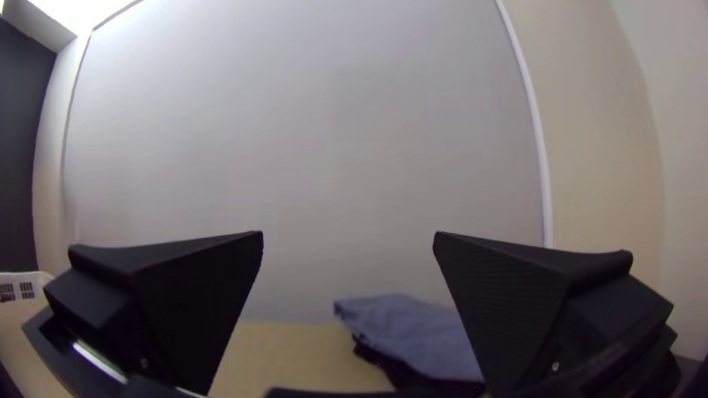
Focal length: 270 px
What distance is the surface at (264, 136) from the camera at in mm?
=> 666 mm
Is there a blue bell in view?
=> no
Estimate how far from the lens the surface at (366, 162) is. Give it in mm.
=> 654 mm
